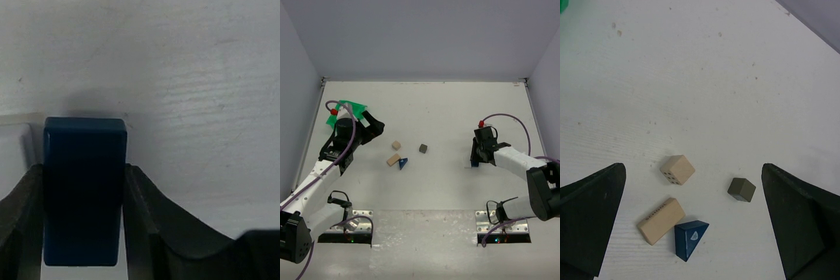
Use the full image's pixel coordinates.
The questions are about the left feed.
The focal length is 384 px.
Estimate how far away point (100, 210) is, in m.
0.141
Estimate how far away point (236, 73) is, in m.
0.146
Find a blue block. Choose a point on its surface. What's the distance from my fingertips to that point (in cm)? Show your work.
Where the fingertips would meet: pixel (87, 166), depth ≈ 14.9 cm
Blue block: pixel (84, 148), depth ≈ 13.4 cm
Ahead = object depth − fingertip depth = 13.4 − 14.9 = -1.5 cm
Right of the fingertips ≈ -0.1 cm
Down from the fingertips ≈ -0.8 cm
Distance = √(ahead² + right² + down²) = √((-1.5)² + (-0.1)² + (-0.8)²) = 1.7 cm
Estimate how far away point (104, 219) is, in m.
0.142
